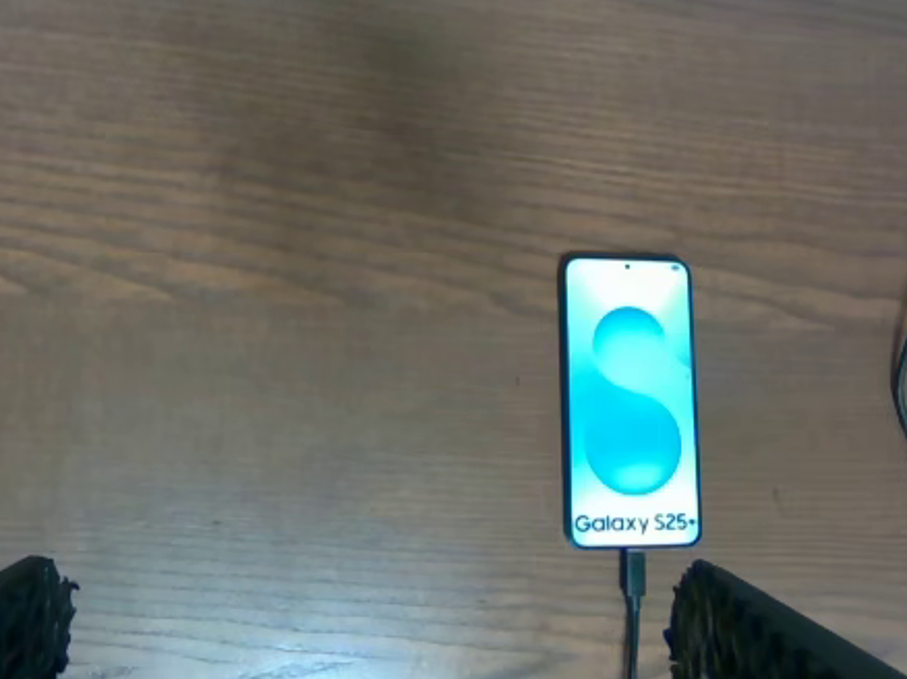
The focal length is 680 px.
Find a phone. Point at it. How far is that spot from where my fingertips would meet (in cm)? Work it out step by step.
Where the fingertips would meet: at (368, 599), depth ~ 9.5 cm
Phone: at (626, 290), depth ~ 36.9 cm
Ahead = object depth - fingertip depth = 36.9 - 9.5 = 27.4 cm
Right of the fingertips ~ 13.9 cm
Down from the fingertips ~ -7.3 cm
Total distance = sqrt(ahead**2 + right**2 + down**2) = sqrt(27.4**2 + 13.9**2 + (-7.3)**2) = 31.6 cm
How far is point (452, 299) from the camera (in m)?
0.364
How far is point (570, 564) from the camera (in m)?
0.357
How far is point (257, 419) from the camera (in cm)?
34.3
